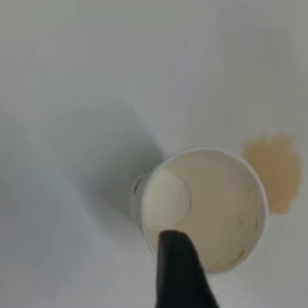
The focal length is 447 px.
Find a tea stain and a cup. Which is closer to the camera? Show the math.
Tea stain: pixel (275, 172), depth ≈ 43.7 cm
Cup: pixel (204, 207), depth ≈ 37.6 cm
Depths: 37.6 < 43.7
Answer: cup
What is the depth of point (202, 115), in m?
0.427
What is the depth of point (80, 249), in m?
0.410
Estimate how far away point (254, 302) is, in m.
0.433
